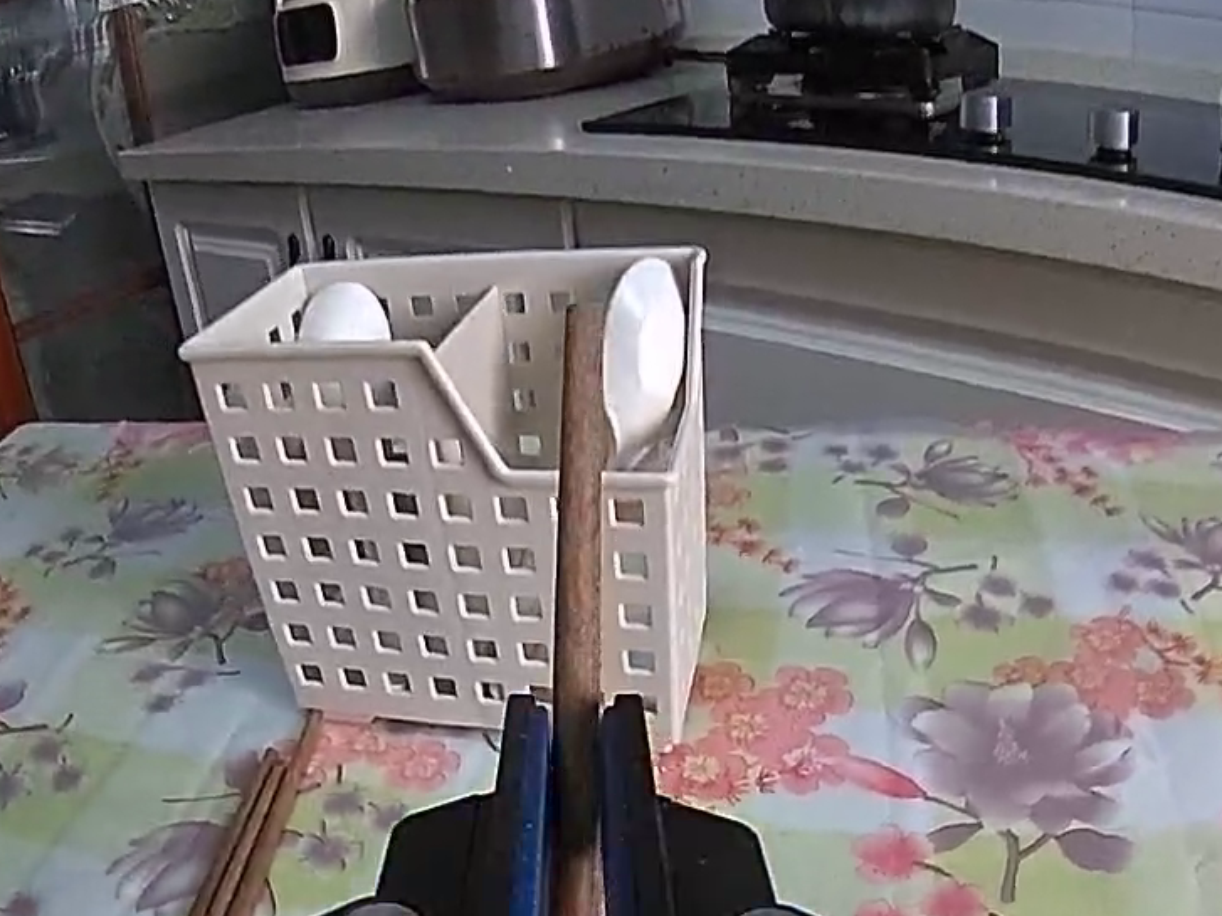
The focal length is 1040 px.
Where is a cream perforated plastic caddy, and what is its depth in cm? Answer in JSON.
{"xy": [463, 526], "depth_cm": 30.5}
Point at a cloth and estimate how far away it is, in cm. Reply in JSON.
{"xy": [130, 829], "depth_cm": 32.0}
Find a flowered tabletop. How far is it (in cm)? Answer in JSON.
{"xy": [1153, 713], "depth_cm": 32.0}
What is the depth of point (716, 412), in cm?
85.4
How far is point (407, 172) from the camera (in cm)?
94.2
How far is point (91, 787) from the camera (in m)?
0.34
